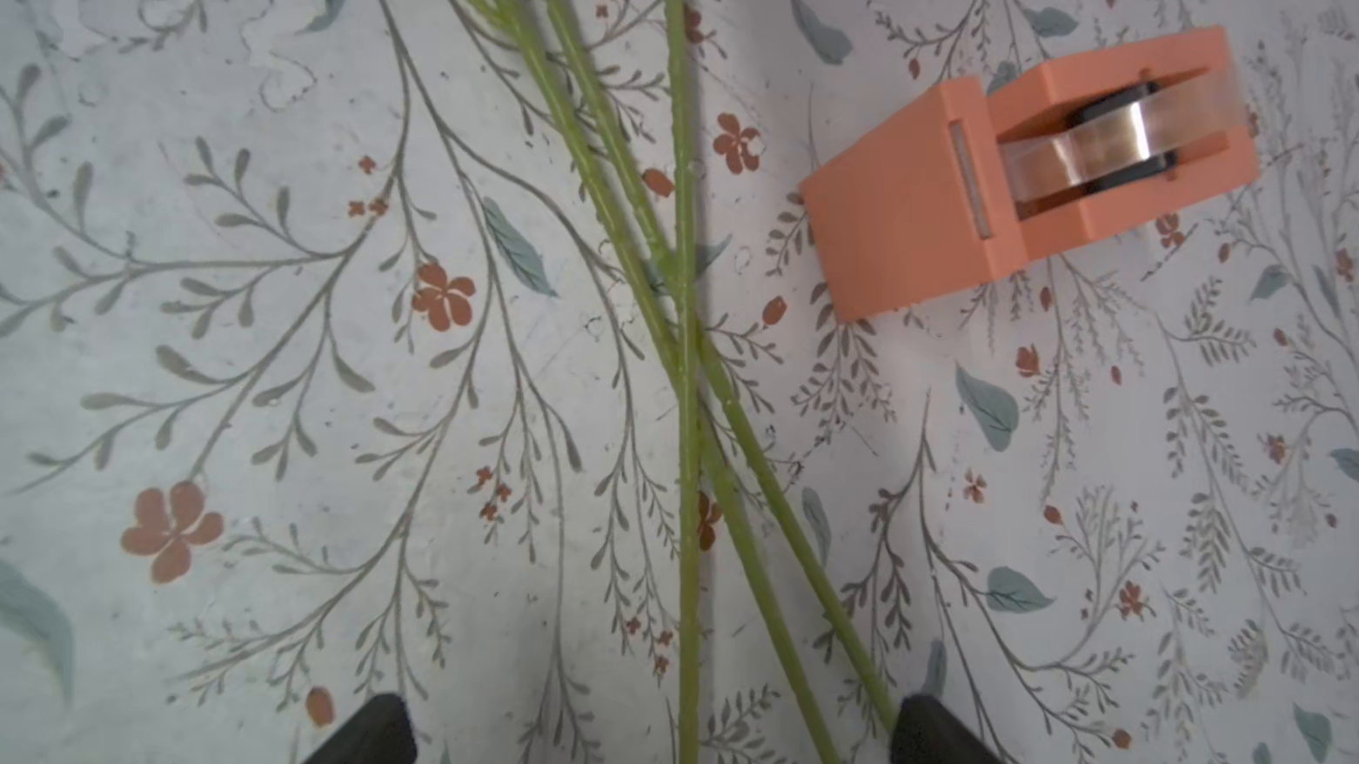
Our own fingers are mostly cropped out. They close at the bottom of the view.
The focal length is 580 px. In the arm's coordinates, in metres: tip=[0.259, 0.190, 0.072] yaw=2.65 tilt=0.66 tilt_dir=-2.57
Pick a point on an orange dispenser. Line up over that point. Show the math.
Orange dispenser: pixel (994, 180)
Spot straight below the gripper: (575, 628)
Offset right in the picture ≈ 0.082 m
Offset up in the picture ≈ 0.102 m
Picture right, in the arm's axes = (cos(yaw), sin(yaw)) = (cos(2.65), sin(2.65)) = (-0.882, 0.472)
Picture up, in the arm's axes = (-sin(yaw), cos(yaw)) = (-0.472, -0.882)
Move = offset right · picture right + offset up · picture up = 0.082 · (-0.882, 0.472) + 0.102 · (-0.472, -0.882) = (-0.120, -0.051) m
Goal = tip + move = (0.259, 0.190) + (-0.120, -0.051) = (0.139, 0.139) m
Distance to move = √((-0.120)² + (-0.051)²) = 0.130 m
Lined up to begin with (within 0.02 m)? 0.130 ≥ 0.02, so no
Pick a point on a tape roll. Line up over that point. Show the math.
Tape roll: pixel (1192, 108)
Spot straight below the gripper: (575, 628)
Offset right in the picture ≈ 0.133 m
Offset up in the picture ≈ 0.121 m
Picture right, in the arm's axes = (cos(yaw), sin(yaw)) = (cos(2.65), sin(2.65)) = (-0.882, 0.472)
Picture up, in the arm's axes = (-sin(yaw), cos(yaw)) = (-0.472, -0.882)
Move = offset right · picture right + offset up · picture up = 0.133 · (-0.882, 0.472) + 0.121 · (-0.472, -0.882) = (-0.174, -0.044) m
Goal = tip + move = (0.259, 0.190) + (-0.174, -0.044) = (0.085, 0.146) m
Distance to move = √((-0.174)² + (-0.044)²) = 0.179 m
Lined up to begin with (within 0.02 m)? 0.179 ≥ 0.02, so no
